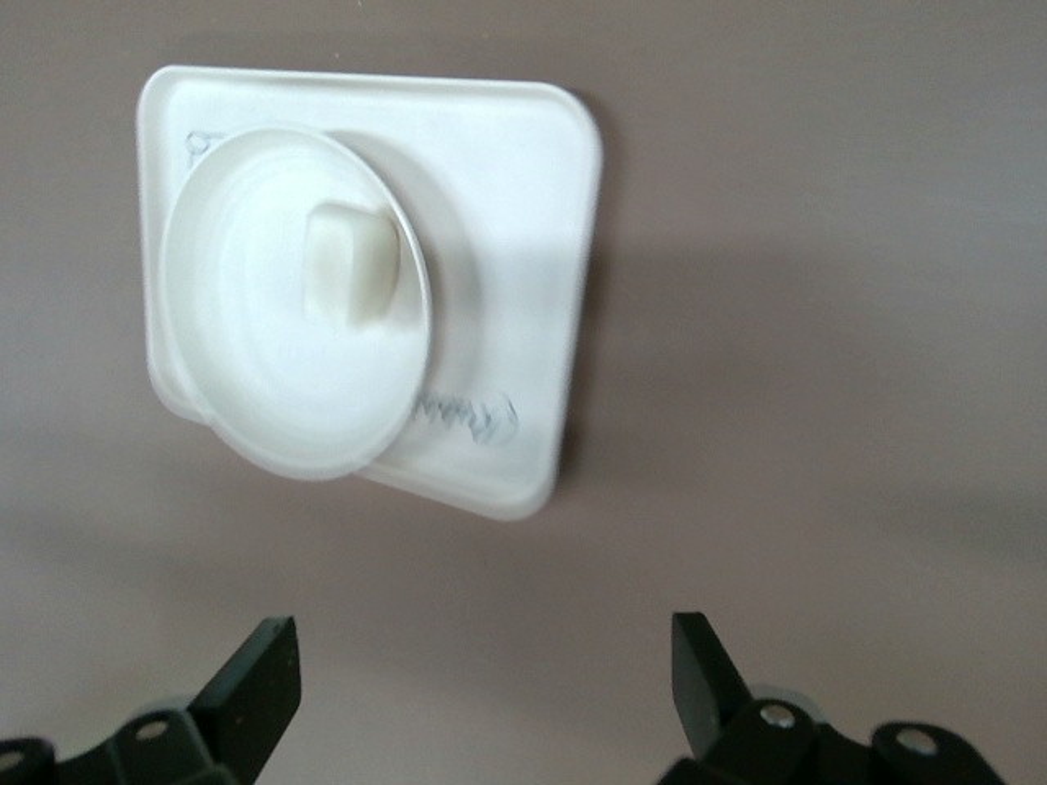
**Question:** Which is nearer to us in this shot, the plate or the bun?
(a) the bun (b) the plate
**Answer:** (a)

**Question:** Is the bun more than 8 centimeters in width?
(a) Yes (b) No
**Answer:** (b)

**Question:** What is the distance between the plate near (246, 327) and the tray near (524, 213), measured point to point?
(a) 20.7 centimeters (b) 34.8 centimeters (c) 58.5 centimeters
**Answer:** (a)

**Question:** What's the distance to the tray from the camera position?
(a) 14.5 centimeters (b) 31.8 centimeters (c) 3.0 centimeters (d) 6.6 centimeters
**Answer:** (b)

